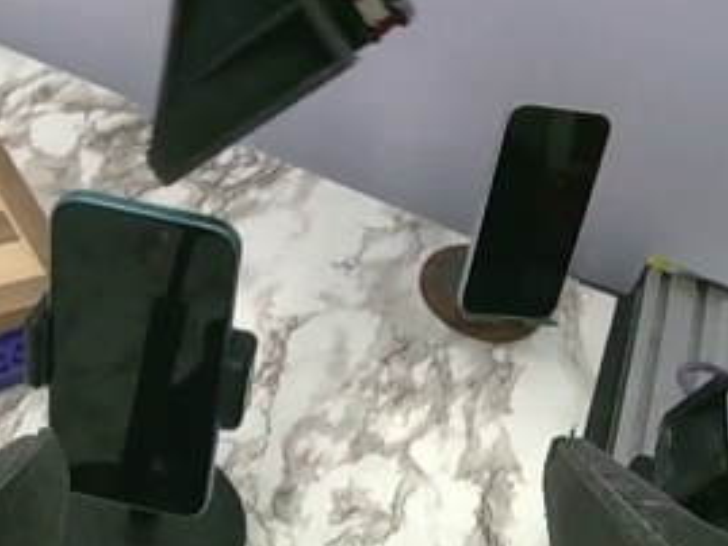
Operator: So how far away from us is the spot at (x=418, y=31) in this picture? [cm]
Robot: Roughly 78.3 cm.
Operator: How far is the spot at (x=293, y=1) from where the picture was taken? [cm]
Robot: Around 32.1 cm.
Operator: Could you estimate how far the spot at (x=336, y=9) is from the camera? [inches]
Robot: Around 12.6 in.
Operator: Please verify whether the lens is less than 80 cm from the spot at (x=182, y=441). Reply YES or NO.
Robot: YES
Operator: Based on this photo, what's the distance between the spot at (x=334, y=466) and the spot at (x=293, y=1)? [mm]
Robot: It comes to 364 mm.
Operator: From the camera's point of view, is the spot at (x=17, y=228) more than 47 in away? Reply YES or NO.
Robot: NO
